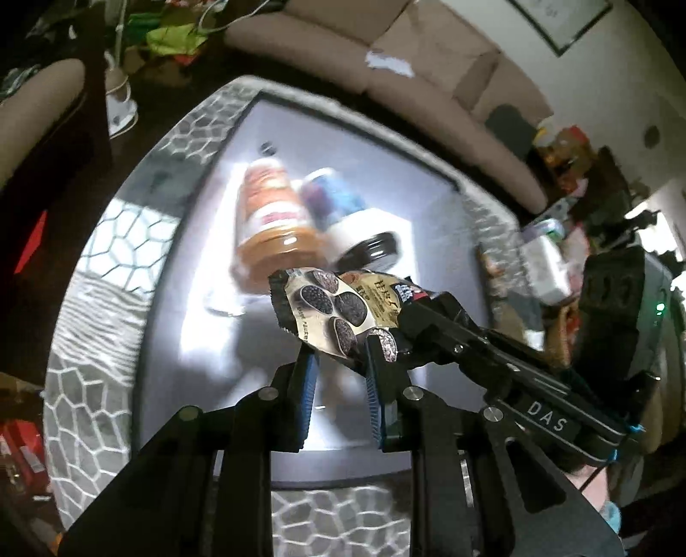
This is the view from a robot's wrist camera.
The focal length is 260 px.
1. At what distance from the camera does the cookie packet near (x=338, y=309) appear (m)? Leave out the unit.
0.139
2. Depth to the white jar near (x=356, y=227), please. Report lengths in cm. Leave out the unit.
25.8
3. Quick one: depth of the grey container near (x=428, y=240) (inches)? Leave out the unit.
14.4
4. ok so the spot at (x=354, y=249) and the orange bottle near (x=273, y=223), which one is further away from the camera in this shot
spot at (x=354, y=249)
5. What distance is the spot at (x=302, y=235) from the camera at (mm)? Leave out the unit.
219
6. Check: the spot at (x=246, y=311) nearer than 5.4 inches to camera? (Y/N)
N.
